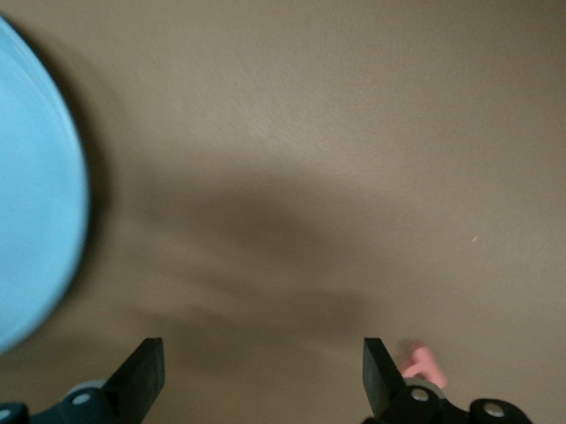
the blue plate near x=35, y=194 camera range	181 millimeters
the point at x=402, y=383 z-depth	114 millimeters
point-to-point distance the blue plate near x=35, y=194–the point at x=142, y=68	88 millimeters
